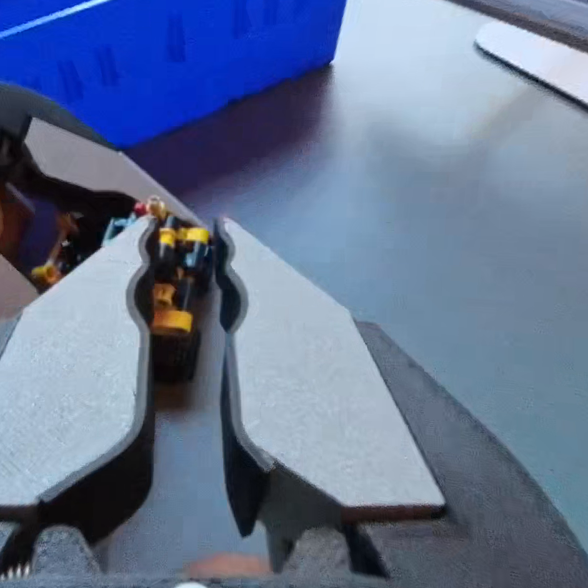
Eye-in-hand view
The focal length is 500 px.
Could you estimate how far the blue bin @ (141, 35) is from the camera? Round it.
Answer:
0.27 metres
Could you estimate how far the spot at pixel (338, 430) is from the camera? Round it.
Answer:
0.08 metres
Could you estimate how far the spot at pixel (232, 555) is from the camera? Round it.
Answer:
0.19 metres
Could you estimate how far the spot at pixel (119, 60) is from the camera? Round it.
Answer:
0.27 metres
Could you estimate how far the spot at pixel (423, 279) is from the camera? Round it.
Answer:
0.27 metres
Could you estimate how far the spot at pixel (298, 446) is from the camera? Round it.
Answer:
0.07 metres
